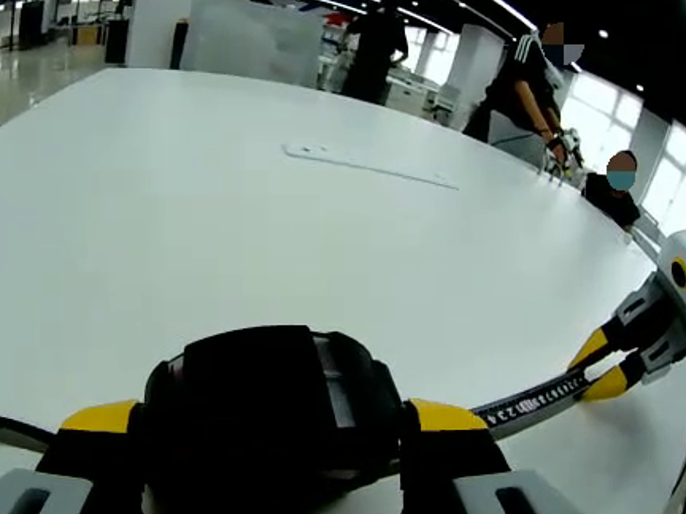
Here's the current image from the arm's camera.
**Question:** How far is pixel (131, 216) to pixel (248, 164)? Measure in cm. Format: JSON
**Answer:** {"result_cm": 17.4}

**Question:** Pixel (248, 164) and pixel (288, 10): how much farther off is the second one? Measure in cm. Format: JSON
**Answer:** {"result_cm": 49.6}

**Question:** What's the 3D distance pixel (470, 424) to pixel (288, 10)? Measure in cm. Format: JSON
**Answer:** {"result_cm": 118.2}

**Question:** camera to pixel (78, 241) distance pls
Measure in cm. Format: JSON
**Answer:** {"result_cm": 19.5}

**Question:** please estimate depth for pixel (470, 424)
Measure in cm. Format: JSON
**Answer:** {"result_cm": 9.1}

